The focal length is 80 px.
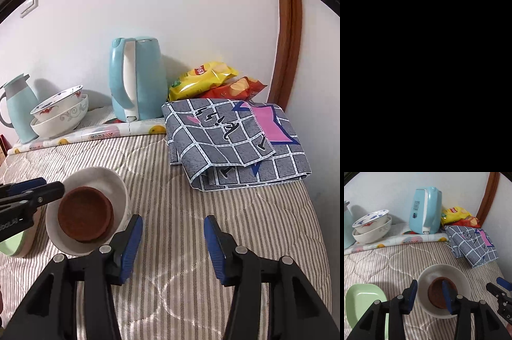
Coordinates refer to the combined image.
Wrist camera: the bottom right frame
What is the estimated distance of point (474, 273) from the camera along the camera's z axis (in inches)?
9.79

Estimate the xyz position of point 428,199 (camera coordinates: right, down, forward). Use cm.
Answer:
(0.1, -17.2, 19.5)

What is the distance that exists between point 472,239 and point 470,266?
0.125 metres

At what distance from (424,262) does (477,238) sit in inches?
10.47

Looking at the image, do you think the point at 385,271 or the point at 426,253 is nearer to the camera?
the point at 385,271

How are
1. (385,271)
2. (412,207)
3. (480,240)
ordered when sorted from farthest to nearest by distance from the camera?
(480,240) > (412,207) > (385,271)

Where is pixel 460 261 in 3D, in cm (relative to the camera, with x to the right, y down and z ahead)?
(12.2, 1.8, 28.0)

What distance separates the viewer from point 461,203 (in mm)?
395

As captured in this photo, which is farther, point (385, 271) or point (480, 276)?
point (480, 276)

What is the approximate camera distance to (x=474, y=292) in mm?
203

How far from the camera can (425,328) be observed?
0.130 m

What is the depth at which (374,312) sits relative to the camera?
0.152ft

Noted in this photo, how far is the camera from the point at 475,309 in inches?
2.24

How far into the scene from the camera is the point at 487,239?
1.054 ft

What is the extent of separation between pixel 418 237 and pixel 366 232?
0.638 feet

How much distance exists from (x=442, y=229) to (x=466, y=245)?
0.171m

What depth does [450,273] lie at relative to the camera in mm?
187
